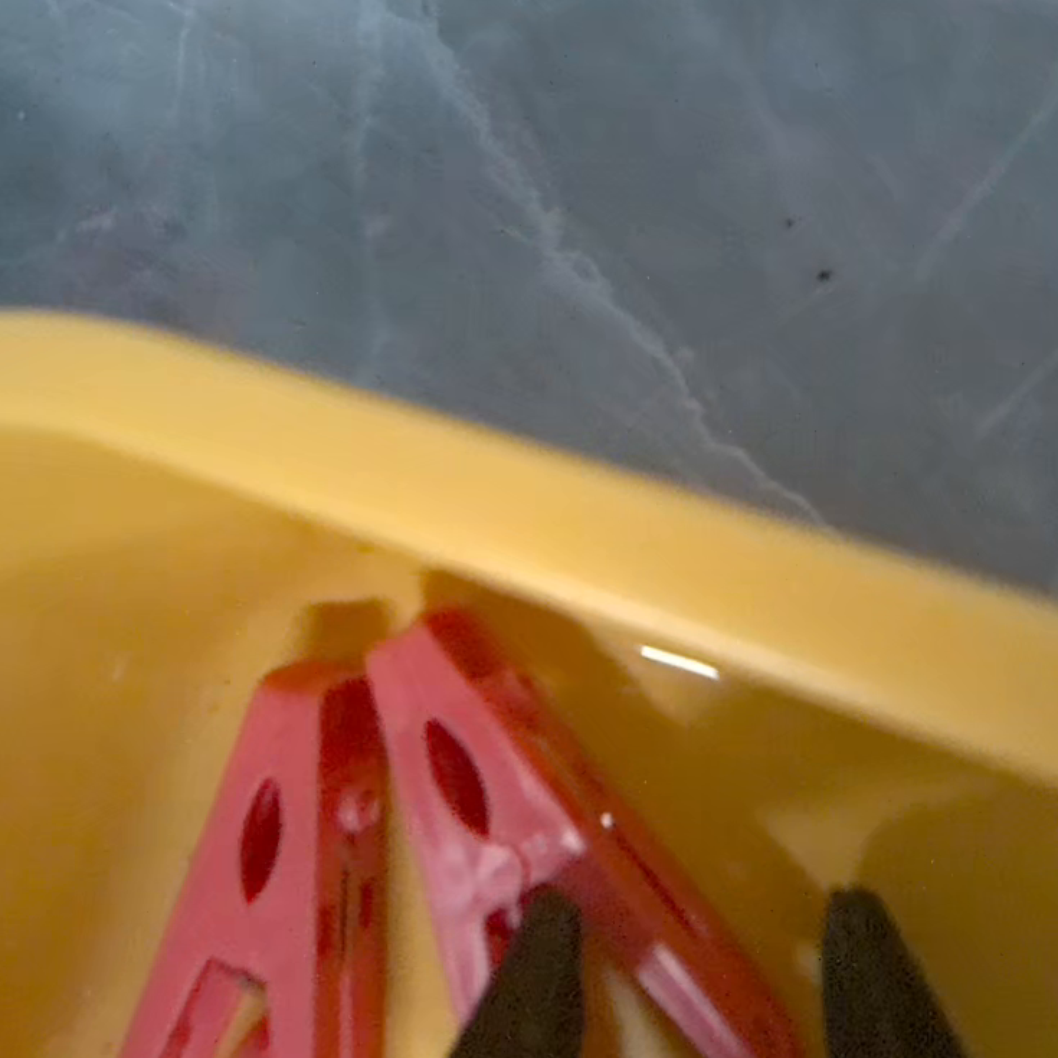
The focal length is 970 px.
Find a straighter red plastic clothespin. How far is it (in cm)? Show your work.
Position in the image: (277, 927)
Edge pixels: (160, 947), (381, 1030)
Apparent size = √((381 − 160)² + (1030 − 947)²) = 236 px
Actual size ≈ 2.6 cm
Distance = focal length × actual size / apparent size = 970 × 2.6 / 236 = 10.7 cm
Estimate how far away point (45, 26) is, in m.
0.135
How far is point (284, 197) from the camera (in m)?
0.122
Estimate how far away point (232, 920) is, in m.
0.103
